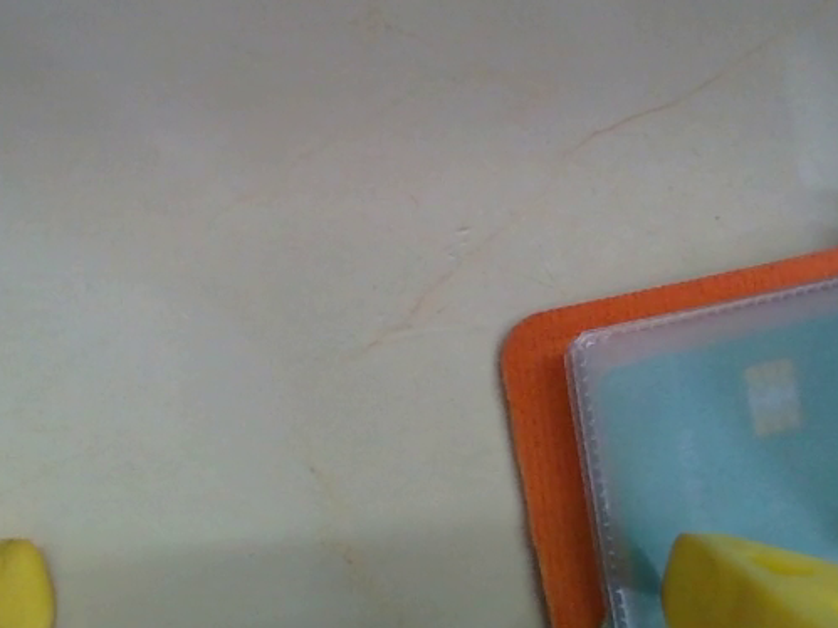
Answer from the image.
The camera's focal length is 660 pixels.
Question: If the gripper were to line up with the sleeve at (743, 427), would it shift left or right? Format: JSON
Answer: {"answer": "right"}

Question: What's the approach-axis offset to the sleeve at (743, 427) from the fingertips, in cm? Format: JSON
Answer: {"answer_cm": 1.8}

